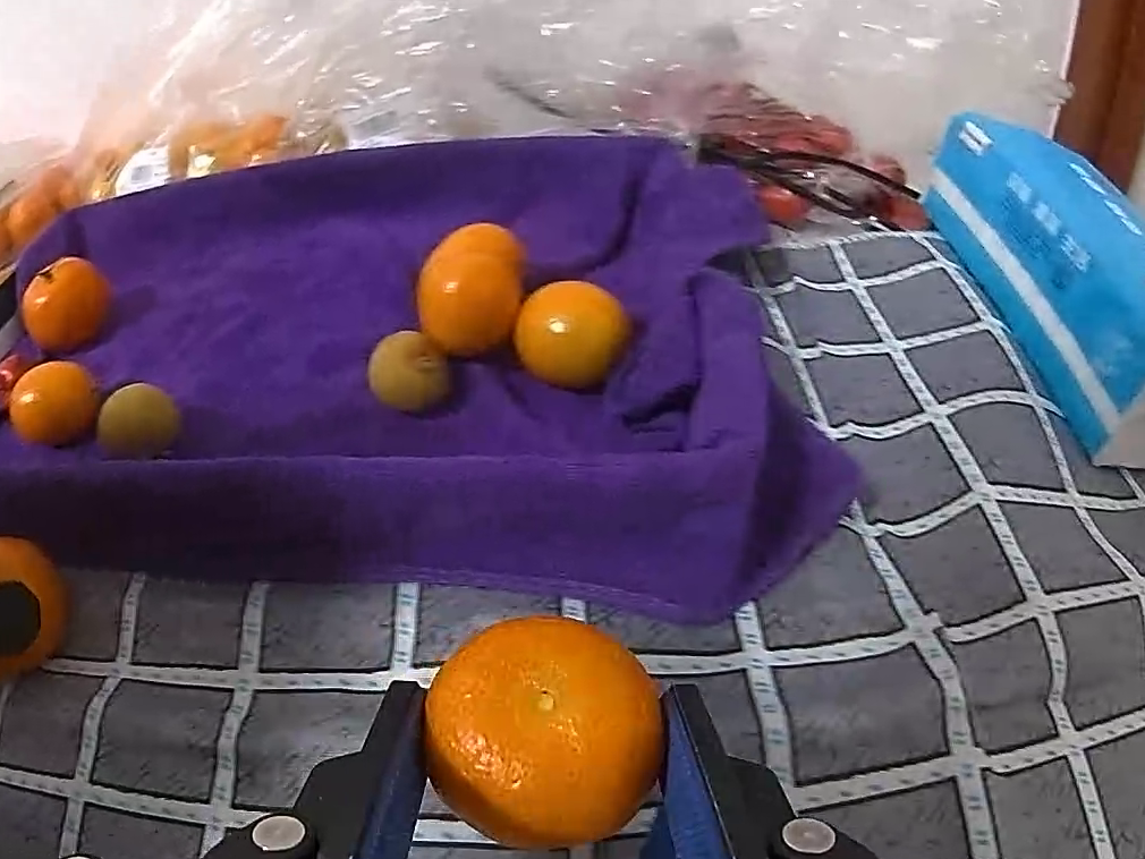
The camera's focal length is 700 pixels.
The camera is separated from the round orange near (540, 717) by 10 centimeters.
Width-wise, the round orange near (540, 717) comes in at 4 centimeters.
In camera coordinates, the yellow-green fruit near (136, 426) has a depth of 19 centimeters.
